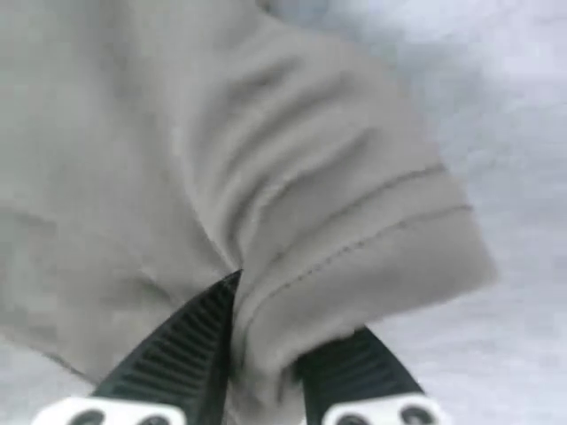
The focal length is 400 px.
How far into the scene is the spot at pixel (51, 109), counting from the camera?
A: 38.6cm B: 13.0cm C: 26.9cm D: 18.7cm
B

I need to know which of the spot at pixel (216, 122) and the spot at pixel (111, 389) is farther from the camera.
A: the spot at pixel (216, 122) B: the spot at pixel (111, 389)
A

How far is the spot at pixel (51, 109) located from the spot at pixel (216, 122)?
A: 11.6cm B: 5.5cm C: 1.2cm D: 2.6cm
B

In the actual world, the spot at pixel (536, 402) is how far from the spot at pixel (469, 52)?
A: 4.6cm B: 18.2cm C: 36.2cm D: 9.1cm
B

